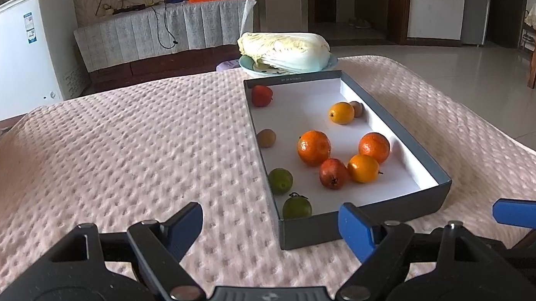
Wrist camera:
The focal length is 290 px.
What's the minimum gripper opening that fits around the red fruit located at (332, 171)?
3.0 cm
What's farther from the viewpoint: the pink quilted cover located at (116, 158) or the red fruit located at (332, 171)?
The pink quilted cover
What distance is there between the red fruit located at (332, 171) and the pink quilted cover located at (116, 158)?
29.4 cm
